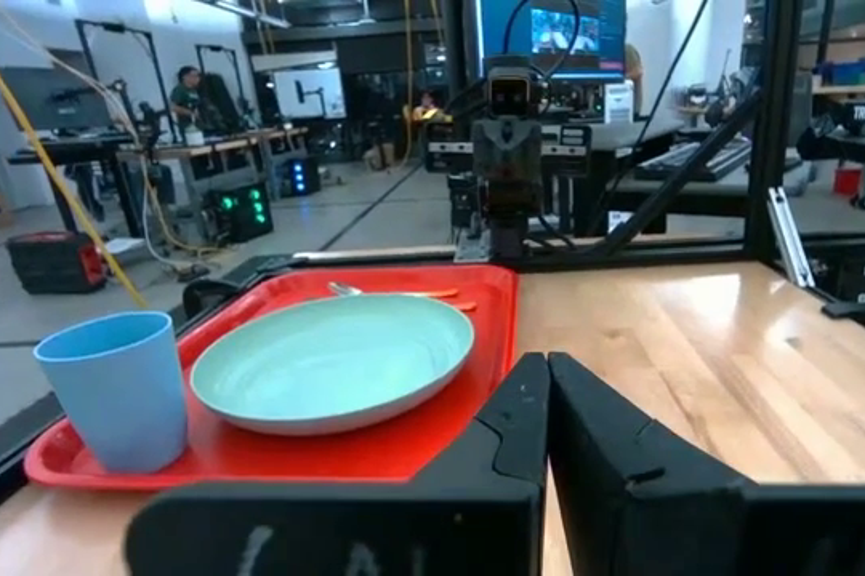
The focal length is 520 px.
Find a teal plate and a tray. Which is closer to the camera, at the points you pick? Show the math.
Teal plate: pixel (319, 370), depth ≈ 50.0 cm
Tray: pixel (380, 453), depth ≈ 37.8 cm
Compare the depths: 37.8 < 50.0
Closer to the camera: tray
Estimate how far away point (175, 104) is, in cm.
421.3
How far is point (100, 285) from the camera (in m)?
3.449
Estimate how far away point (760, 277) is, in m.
0.673
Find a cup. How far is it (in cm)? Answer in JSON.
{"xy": [109, 359], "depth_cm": 32.6}
